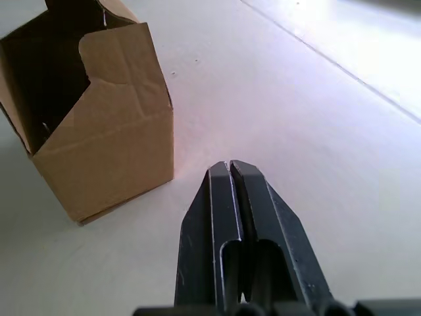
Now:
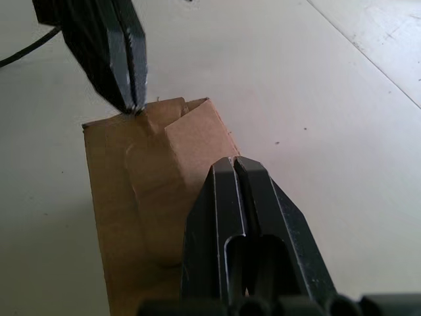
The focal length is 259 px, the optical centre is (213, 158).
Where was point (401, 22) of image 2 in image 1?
out of view
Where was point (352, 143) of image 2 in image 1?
[238, 59]
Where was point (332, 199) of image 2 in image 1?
[222, 97]
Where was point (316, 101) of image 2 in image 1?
[210, 35]
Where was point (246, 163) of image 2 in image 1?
on the gripper
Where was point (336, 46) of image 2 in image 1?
out of view
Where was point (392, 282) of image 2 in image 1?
[265, 138]
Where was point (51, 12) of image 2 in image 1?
out of view
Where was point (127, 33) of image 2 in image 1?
out of view
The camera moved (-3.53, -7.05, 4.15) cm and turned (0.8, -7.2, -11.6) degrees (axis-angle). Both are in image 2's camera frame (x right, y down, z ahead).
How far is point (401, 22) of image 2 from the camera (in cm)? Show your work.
In image 1: out of view, so can't triangulate
Depth ≈ 31.4 cm
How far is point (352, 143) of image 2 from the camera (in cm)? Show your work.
In image 1: (238, 59)
Lens distortion: small
Corrected for the turn = (238, 59) rotated by (-0.8, 7.2, 11.6) degrees = (291, 71)
Shift in y = 71 − 143 = -72 px
Pixels from centre = 71 − 158 = -87 px
Depth = (focal length × move down − pixels from centre × move ahead) ÷ shift = (259 × (-7.05) − (-87) × 4.15) ÷ (-72) = (-1825.95 − (-361.05)) ÷ (-72) = -1464.9 ÷ (-72) = 20.3 cm
